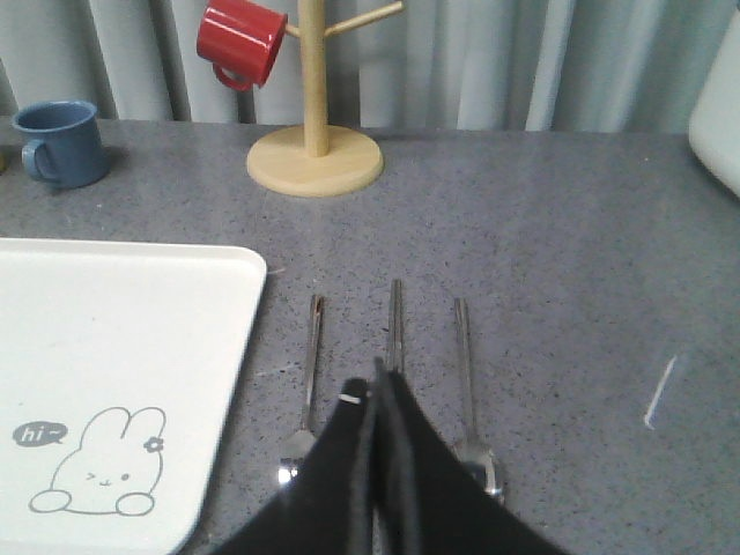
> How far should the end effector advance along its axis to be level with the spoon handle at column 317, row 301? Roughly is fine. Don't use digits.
twelve inches
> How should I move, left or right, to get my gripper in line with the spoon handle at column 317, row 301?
left
